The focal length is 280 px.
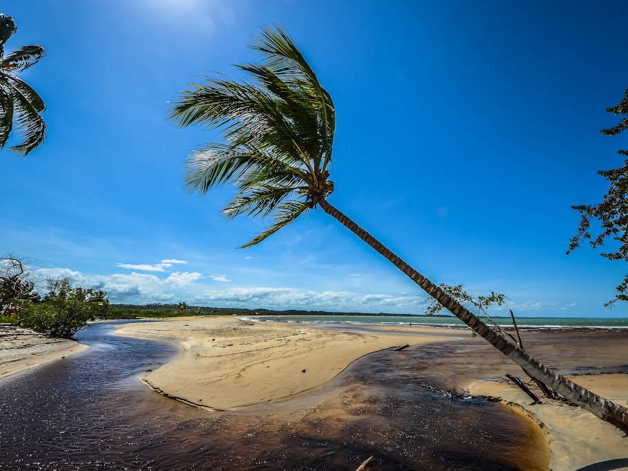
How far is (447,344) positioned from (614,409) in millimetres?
19035

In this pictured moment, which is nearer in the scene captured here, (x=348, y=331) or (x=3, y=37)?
(x=3, y=37)

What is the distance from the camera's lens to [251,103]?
584 cm

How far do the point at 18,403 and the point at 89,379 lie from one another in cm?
282

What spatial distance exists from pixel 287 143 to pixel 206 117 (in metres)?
1.77

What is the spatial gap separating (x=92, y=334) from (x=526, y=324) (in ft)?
258

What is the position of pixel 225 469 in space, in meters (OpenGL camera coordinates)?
(-1.37, -3.62, -4.44)

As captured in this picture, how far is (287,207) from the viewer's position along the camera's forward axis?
762 cm

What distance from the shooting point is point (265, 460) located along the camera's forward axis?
4.65 metres

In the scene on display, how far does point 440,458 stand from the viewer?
466 cm

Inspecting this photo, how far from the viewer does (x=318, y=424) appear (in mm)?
6097

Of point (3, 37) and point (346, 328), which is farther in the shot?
point (346, 328)

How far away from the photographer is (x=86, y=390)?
8806mm

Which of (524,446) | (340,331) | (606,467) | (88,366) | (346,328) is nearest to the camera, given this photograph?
(606,467)

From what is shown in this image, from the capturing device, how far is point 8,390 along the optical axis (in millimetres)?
8530

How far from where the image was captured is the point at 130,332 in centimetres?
3187

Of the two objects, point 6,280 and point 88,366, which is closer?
point 6,280

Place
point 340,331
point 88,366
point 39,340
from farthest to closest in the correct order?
point 340,331 > point 39,340 > point 88,366

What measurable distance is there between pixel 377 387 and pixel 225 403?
461 centimetres

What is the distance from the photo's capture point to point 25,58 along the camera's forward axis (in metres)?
9.67

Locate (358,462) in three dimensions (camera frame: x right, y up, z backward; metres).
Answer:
(0.73, -3.63, -4.54)

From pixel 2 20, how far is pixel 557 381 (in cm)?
1628

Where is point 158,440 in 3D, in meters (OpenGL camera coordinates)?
(-2.91, -3.83, -5.41)
